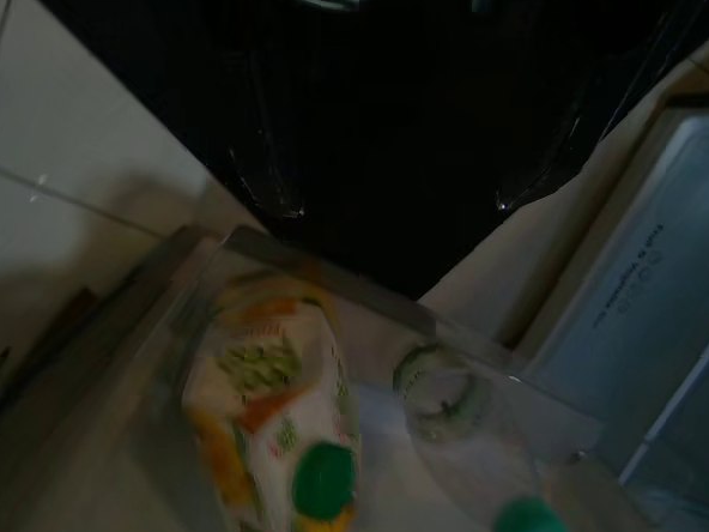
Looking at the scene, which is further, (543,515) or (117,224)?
(117,224)

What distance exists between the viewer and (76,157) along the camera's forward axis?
65.1 cm

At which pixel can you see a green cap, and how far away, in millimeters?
(532,526), 171 millimeters

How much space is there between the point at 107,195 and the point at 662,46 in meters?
0.723

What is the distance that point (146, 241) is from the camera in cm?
69.3

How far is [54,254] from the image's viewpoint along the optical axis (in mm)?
682

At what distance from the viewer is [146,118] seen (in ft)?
2.127

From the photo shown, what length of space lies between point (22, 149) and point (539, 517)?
74.1cm

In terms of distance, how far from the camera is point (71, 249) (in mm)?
684

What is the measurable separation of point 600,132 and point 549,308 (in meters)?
0.750

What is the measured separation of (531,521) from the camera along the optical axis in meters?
0.173

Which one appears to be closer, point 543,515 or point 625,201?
point 543,515

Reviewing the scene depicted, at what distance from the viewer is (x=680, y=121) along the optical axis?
2.284 ft

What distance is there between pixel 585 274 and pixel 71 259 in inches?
30.36

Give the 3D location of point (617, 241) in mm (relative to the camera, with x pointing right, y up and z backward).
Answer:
(395, 37, -702)

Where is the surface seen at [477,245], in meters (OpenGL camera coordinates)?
(0.195, 0.033, -0.750)

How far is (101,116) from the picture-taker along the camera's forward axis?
640 mm
